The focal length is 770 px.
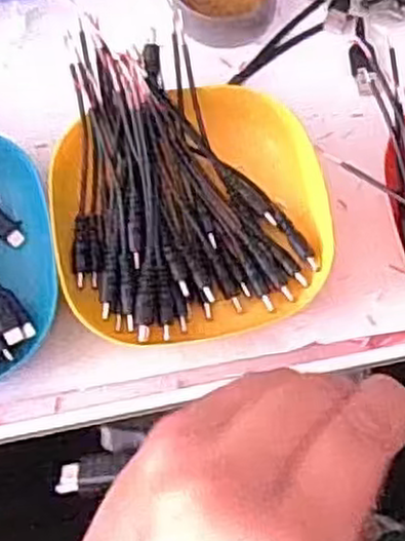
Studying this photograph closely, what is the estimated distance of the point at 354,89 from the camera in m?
0.45

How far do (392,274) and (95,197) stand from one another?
163 mm

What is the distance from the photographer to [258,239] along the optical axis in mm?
401

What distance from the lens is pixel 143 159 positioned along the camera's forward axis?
40.0 cm

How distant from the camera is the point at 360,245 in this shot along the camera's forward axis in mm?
419

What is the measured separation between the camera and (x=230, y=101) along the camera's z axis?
41.5 cm

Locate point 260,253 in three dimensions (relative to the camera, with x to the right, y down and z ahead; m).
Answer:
(0.031, -0.009, 0.399)

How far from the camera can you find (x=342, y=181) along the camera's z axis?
0.43 m

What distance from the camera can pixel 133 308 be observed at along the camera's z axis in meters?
0.38

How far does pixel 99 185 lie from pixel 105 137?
0.083ft

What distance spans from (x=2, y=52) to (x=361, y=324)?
10.30 inches

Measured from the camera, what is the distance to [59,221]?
39.7 cm

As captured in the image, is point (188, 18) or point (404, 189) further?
point (188, 18)

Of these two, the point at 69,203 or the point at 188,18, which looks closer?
the point at 69,203

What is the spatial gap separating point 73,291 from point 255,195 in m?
0.11

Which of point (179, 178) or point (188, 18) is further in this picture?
point (188, 18)

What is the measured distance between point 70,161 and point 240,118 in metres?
0.09

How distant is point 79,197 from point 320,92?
6.16 inches

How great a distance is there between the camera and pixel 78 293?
391 millimetres

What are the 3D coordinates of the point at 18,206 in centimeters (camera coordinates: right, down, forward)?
(-9.8, -3.4, 42.3)

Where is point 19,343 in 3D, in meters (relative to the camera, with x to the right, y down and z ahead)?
(-0.090, 0.036, 0.391)
